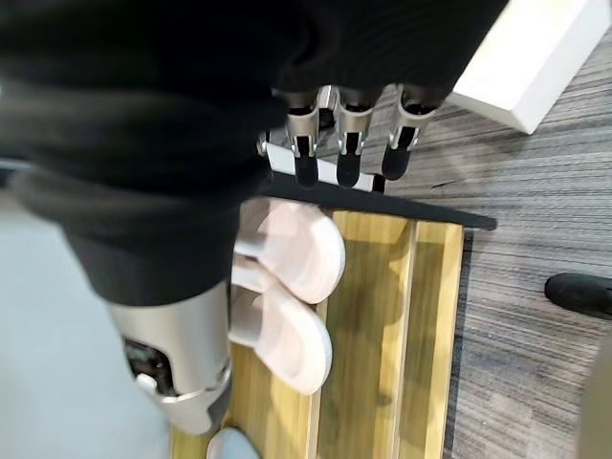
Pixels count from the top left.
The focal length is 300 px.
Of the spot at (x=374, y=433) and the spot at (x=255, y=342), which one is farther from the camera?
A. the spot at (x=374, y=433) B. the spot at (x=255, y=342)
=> A
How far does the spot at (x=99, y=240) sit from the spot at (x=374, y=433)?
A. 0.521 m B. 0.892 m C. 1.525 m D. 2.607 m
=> A
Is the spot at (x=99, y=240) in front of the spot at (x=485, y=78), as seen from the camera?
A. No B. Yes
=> B
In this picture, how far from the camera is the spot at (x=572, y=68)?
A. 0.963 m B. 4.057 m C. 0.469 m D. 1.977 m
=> C
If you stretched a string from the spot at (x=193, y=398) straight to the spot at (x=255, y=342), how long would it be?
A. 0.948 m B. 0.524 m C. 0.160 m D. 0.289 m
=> D
